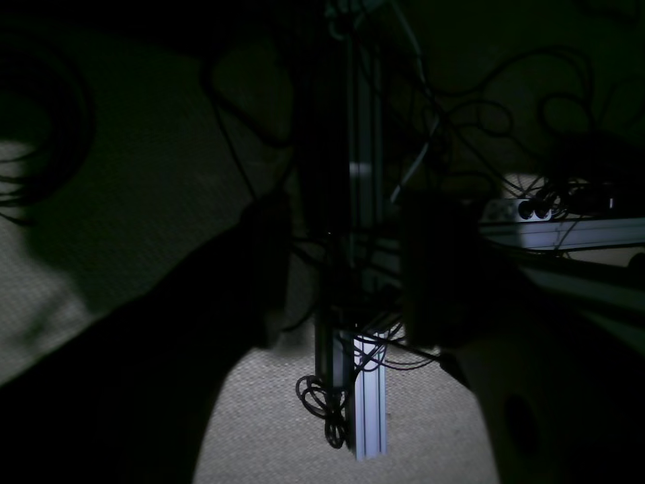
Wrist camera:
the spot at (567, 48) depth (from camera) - 745 millimetres
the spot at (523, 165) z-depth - 737 millimetres
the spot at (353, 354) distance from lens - 616 millimetres
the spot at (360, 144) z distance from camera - 622 millimetres
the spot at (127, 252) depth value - 614 millimetres
